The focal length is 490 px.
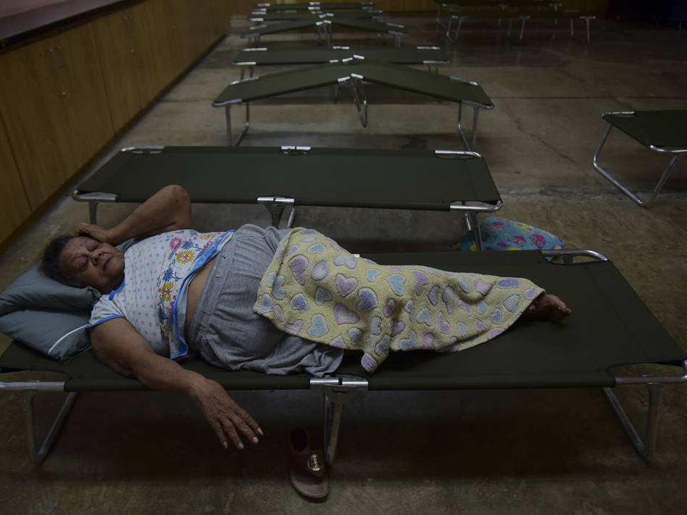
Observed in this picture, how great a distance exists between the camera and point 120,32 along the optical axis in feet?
11.6

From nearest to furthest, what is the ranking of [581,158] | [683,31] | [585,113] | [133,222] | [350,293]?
[350,293], [133,222], [581,158], [585,113], [683,31]

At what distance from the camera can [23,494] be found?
4.29ft

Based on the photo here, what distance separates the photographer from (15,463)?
1.39 m

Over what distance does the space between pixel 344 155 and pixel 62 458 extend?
5.71ft

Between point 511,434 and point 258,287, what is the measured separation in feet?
2.91

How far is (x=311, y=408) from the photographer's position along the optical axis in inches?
62.1

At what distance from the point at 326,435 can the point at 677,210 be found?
2.38 meters

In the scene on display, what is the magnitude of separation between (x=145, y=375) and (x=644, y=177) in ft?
10.1

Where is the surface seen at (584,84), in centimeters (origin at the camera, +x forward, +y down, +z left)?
(477, -168, -233)

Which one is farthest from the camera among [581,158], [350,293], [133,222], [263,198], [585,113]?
[585,113]

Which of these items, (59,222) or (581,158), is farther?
(581,158)

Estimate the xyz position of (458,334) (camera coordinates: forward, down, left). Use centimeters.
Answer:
(136, 21, -32)

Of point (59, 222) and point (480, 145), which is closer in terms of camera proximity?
point (59, 222)

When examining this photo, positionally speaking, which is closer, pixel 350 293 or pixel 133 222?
pixel 350 293

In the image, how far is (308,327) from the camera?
1.31 m

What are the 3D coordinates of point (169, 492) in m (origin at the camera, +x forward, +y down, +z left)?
(1.32, 0.64, 0.48)

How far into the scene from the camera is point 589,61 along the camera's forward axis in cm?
561

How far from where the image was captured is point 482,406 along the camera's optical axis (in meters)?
1.59

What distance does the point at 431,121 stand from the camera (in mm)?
3874

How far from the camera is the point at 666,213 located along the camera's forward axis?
8.71 feet

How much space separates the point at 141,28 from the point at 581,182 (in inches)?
138

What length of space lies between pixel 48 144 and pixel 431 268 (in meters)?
2.29
